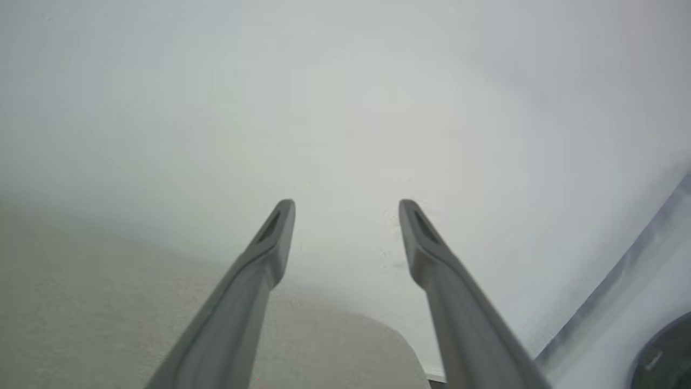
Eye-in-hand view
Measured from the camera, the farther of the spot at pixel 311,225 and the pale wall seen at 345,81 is the spot at pixel 311,225.
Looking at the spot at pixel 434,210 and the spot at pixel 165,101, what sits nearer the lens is the spot at pixel 165,101.
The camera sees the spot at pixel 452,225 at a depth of 0.58 metres.
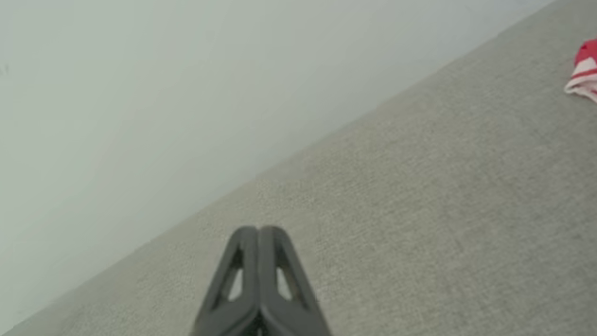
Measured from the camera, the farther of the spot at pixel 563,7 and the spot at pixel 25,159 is the spot at pixel 25,159.
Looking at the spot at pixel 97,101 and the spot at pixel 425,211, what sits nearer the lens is the spot at pixel 425,211.
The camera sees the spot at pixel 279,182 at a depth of 0.43 metres.
